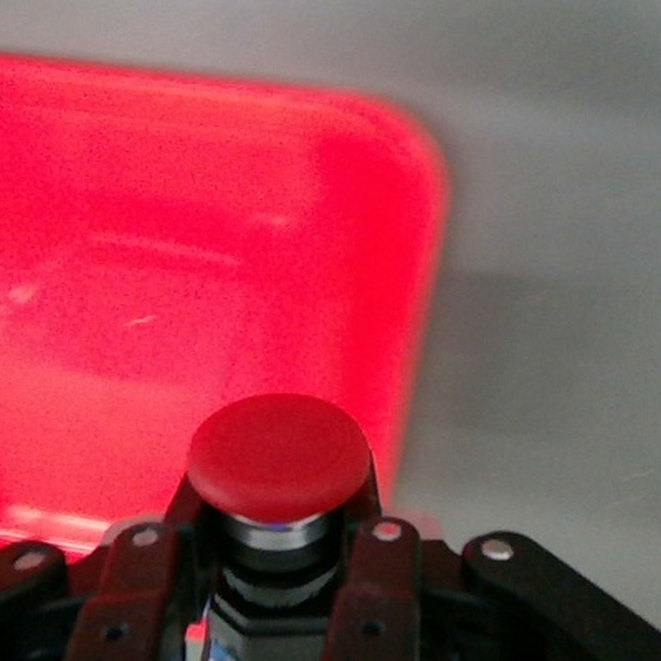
more distant: the red-capped button at pixel (276, 458) or the red tray at pixel (57, 260) - The red tray
width of the red-capped button at pixel (276, 458) - 3.8 cm
